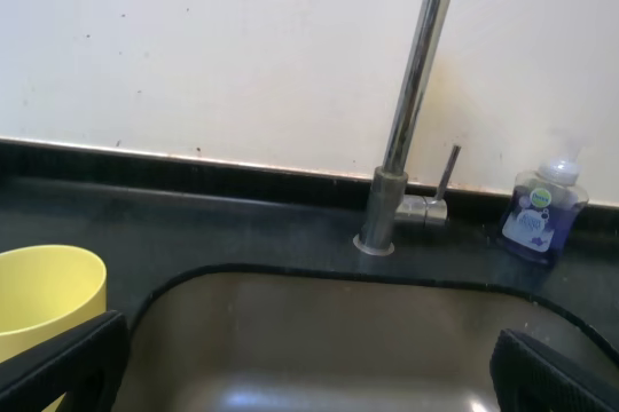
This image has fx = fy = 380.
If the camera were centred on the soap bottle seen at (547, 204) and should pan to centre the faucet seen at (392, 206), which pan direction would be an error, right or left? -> Right
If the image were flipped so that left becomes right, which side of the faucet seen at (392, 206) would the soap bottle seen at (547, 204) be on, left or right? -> Left
